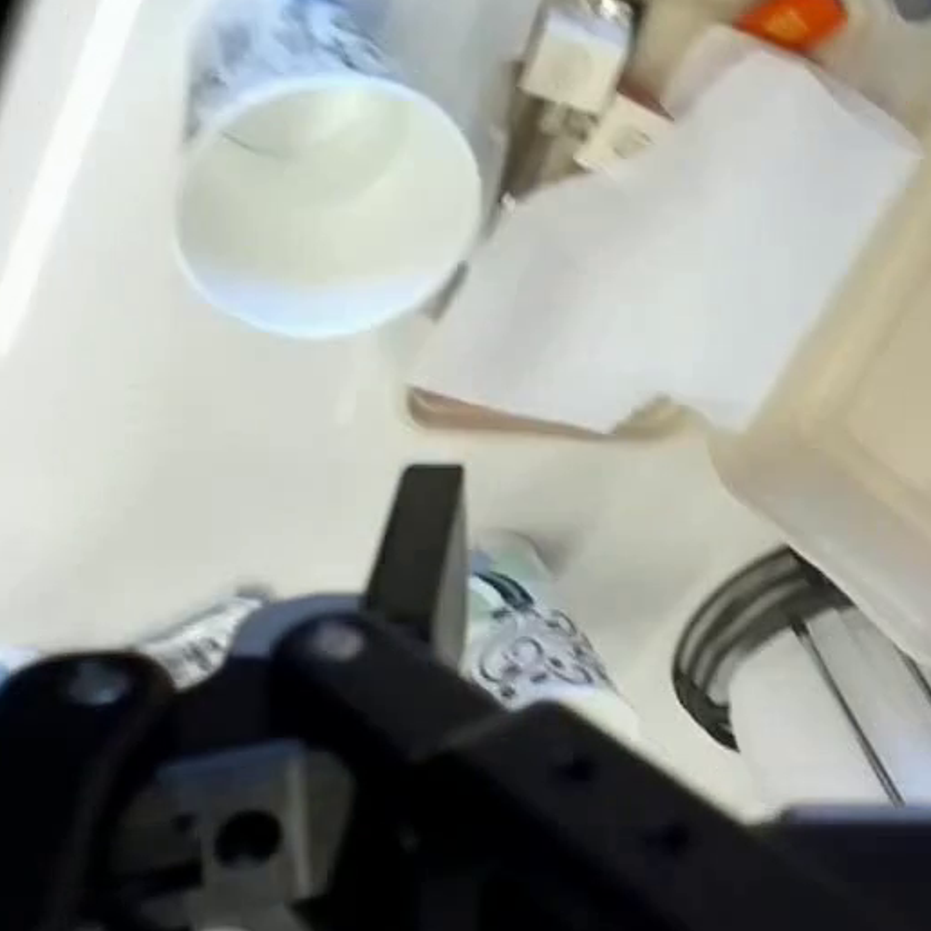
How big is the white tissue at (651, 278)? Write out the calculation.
True span: about 17.6 cm
Endpoints: (561, 422), (791, 58)
Apparent span = sqrt((791 - 561)^2 + (422 - 58)^2) = 431 px
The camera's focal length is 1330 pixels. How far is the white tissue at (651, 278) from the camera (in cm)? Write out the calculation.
Distance from the camera = focal length * true span / apparent span = 1330 * 17.6 / 431 = 54.3 cm
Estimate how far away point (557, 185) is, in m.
0.494
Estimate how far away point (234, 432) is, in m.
0.561
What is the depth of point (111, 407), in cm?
53.6
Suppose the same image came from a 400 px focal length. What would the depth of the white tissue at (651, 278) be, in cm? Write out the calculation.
Distance from the camera = focal length * true span / apparent span = 400 * 17.6 / 431 = 16.3 cm
